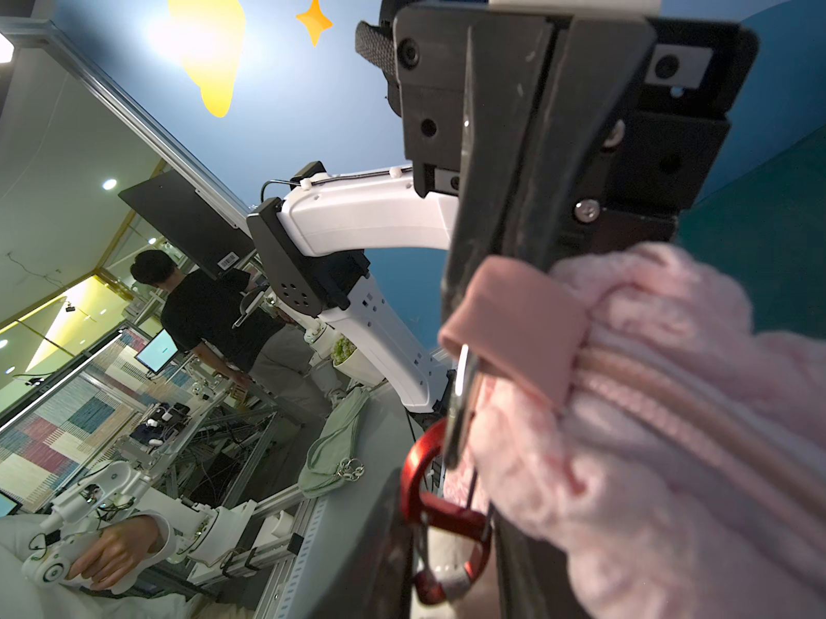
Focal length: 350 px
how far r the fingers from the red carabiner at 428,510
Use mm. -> ~21 millimetres.
